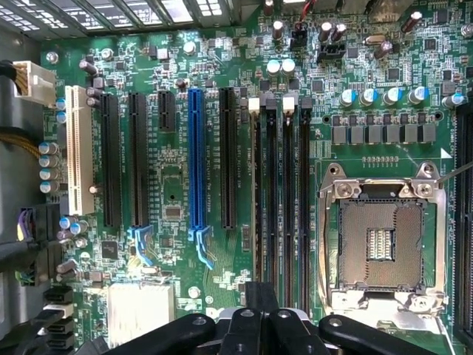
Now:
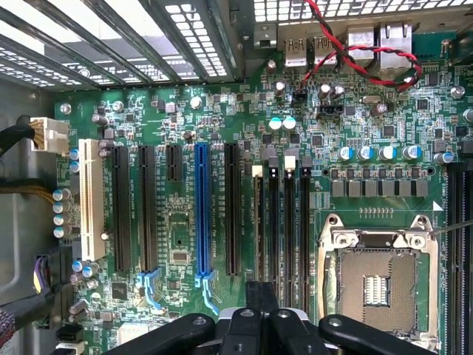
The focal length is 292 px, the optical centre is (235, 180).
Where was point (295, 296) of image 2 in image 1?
[294, 252]
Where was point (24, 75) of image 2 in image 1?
[4, 12]
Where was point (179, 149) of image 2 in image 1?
[171, 96]
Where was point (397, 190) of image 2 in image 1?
[403, 136]
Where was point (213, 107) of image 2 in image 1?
[208, 53]
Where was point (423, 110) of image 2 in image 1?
[430, 51]
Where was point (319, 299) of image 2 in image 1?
[320, 255]
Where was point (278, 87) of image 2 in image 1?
[277, 26]
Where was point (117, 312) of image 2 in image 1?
[108, 272]
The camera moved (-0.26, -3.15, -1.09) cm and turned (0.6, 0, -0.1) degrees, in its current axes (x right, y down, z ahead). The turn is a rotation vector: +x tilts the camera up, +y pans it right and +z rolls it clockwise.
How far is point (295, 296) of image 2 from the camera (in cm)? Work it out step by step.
Match in image 1: (294, 252)
Lens distortion: small
With the camera's turn undone = (294, 252) rotated by (-0.6, 0, 0.1) degrees = (294, 255)
Parallax in y = 255 − 296 = -41 px
Pixels from centre = 255 − 180 = 75 px
Depth = (focal length × move down − pixels from centre × move ahead) / parallax = (292 × (-3.15) − 75 × (-1.09)) / (-41) = (-919.8 − (-81.75)) / (-41) = -838.05 / (-41) = 20.4 cm
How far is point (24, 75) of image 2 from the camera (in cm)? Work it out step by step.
Match in image 1: (4, 12)
Lens distortion: small
With the camera's turn undone = (4, 12) rotated by (-0.6, 0, 0.1) degrees = (6, 16)
Parallax in y = 16 − 75 = -59 px
Pixels from centre = 16 − 180 = -164 px
Depth = (focal length × move down − pixels from centre × move ahead) / parallax = (292 × (-3.15) − (-164) × (-1.09)) / (-59) = (-919.8 − 178.76) / (-59) = -1098.56 / (-59) = 18.6 cm
